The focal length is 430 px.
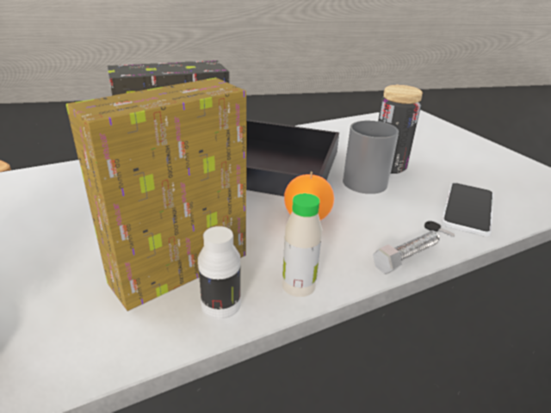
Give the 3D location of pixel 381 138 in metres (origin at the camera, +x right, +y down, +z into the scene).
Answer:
(0.169, -0.107, 0.676)

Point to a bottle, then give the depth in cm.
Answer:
(219,274), 44.3 cm

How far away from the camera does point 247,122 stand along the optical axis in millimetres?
886

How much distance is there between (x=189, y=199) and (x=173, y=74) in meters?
0.184

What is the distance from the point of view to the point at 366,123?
742mm

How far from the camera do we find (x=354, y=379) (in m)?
1.343

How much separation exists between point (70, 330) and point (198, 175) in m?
0.215

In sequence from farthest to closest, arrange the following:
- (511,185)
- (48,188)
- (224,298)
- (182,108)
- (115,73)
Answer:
(511,185), (48,188), (115,73), (224,298), (182,108)

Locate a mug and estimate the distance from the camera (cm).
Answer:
(369, 156), 69.3 cm

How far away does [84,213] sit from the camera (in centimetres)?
64.6

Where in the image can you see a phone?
(468, 209)

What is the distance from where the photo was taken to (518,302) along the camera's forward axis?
1.667m

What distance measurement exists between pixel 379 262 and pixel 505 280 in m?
1.490

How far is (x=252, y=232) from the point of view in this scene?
2.036ft

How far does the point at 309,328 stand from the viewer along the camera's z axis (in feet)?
1.615

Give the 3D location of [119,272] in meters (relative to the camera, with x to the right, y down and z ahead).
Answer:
(-0.165, 0.070, 0.450)

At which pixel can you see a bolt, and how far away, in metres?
(393, 256), 0.539 metres

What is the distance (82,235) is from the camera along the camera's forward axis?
0.600 metres

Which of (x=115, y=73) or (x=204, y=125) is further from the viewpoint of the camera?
(x=115, y=73)

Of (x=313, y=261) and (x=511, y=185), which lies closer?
(x=313, y=261)

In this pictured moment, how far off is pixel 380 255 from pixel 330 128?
49.6 cm
